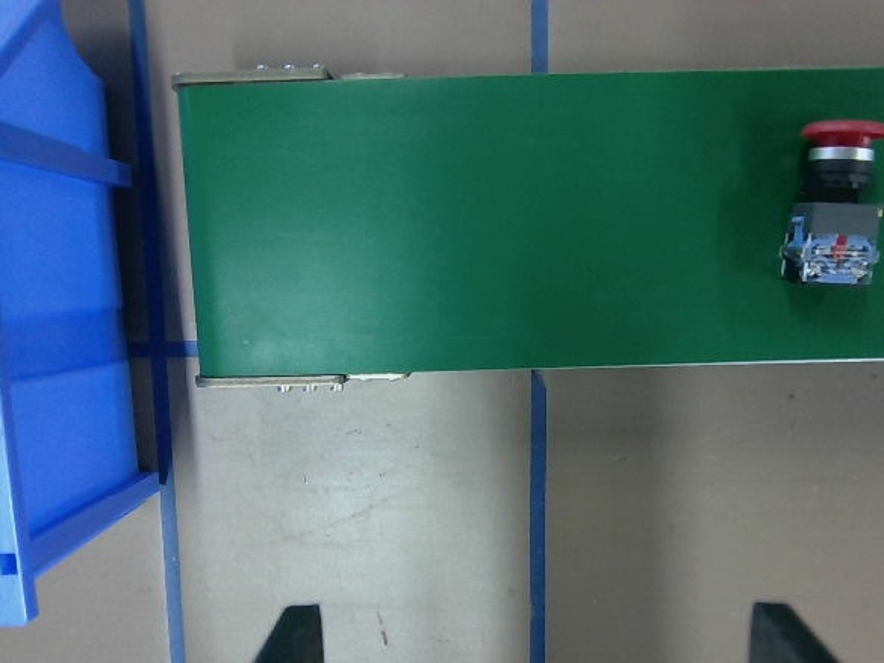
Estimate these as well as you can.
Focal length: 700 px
how much further does the gripper need to advance to be level with the red cap @ [842, 132]
A rough figure will do.
Answer: About 204 mm
Please state the horizontal and vertical adjustment that aligns the gripper's axis with the red cap @ [842, 132]. A rough figure will do.
Answer: Right 160 mm, then up 150 mm
